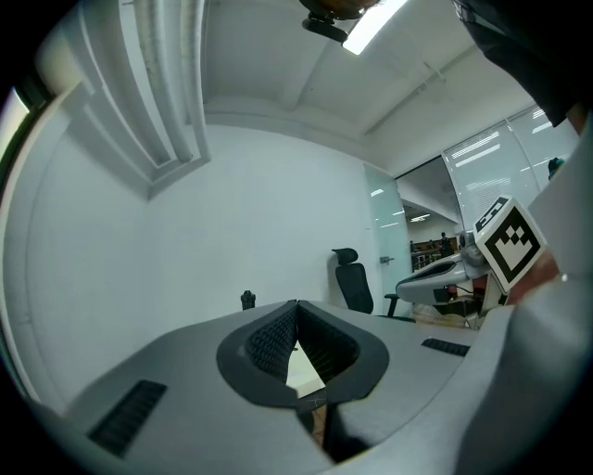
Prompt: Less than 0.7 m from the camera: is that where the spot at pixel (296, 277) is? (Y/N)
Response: N.

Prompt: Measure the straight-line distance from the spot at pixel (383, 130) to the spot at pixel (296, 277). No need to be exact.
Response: 3.1 m.

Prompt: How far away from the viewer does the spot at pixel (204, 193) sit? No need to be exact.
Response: 1.1 m.

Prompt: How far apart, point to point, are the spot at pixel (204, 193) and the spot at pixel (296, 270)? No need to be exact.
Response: 1.1 m.

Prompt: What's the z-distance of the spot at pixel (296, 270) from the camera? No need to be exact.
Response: 1.3 m.

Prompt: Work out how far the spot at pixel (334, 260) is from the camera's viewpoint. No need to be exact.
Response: 1.5 m.

